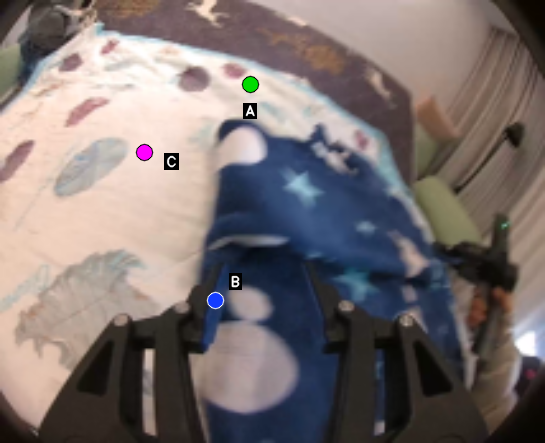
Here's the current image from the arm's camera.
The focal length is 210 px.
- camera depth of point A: 587 mm
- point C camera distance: 221 mm
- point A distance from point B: 687 mm
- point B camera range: 91 mm
